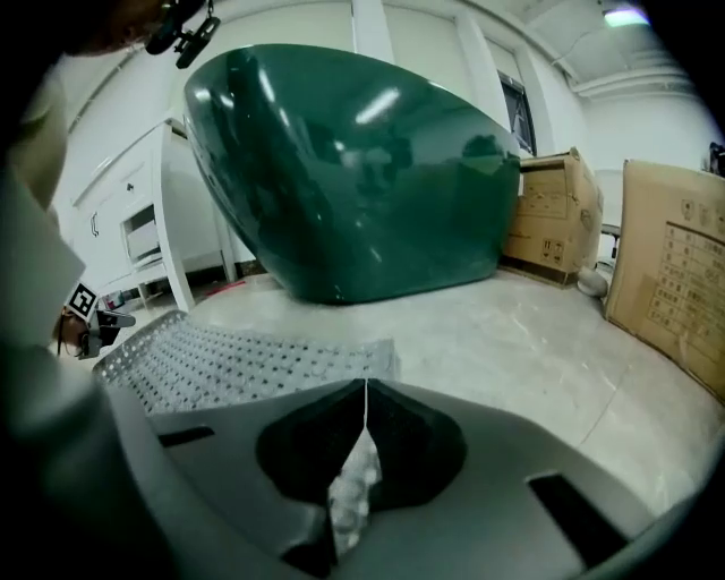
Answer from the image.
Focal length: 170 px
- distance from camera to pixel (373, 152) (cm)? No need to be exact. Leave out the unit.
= 27
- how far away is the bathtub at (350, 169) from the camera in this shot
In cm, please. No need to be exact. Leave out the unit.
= 28
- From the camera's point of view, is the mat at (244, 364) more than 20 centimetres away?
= yes
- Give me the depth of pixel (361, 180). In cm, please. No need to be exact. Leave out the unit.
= 30
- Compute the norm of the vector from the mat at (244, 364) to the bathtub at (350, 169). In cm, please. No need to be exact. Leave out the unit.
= 41
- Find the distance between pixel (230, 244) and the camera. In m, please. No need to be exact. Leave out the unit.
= 0.85
